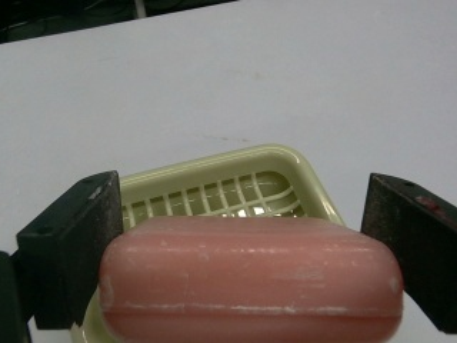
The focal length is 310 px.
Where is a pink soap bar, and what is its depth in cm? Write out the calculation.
Location: (212, 279)
Edge pixels: (100, 280), (400, 280)
Size in pixels = 400 - 100 = 300 px
Actual size ≈ 6.6 cm
Depth = focal length × actual size / size in pixels = 310 × 6.6 / 300 = 6.8 cm
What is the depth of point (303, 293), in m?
0.066
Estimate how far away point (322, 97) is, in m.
0.237
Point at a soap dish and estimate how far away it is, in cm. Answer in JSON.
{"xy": [256, 182], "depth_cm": 17.1}
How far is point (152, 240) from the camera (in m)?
0.072
